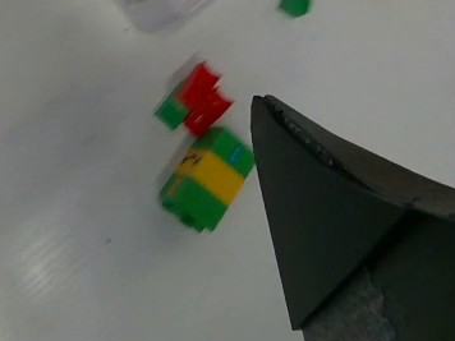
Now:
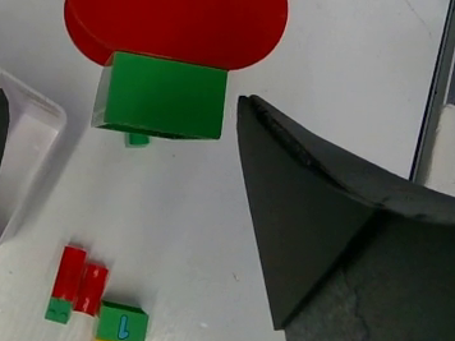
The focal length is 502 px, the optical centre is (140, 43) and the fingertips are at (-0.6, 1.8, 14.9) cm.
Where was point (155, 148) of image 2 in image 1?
[300, 26]
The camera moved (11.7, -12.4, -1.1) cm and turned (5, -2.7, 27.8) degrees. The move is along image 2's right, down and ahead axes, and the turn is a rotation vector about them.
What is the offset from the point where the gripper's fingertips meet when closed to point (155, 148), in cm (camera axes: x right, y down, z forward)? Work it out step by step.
In image 1: (300, 26)
Lens distortion: small
Corrected for the turn = (300, 26) rotated by (-5, 2.7, -27.8) degrees = (308, -11)
Disparity in y = -11 - 148 = -159 px
Pixels from centre = -11 - 43 = -54 px
Depth = (focal length * move down - pixels from centre * move ahead) / disparity = (502 * (-12.4) - (-54) * (-1.1)) / (-159) = (-6224.8 - 59.4) / (-159) = -6284.2 / (-159) = 39.5 cm
Right of the camera = (x - centre x) * depth / focal length = (155 - 140) * 39.5 / 502 = 1.2 cm
Down from the camera = (y - centre y) * depth / focal length = (148 - 43) * 39.5 / 502 = 8.3 cm
Offset = (right, down, depth) - fingertips = (1.2, 8.3, 39.5) - (-0.6, 1.8, 14.9) = (1.8, 6.5, 24.6) cm
Would the fingertips close on that exact spot? no
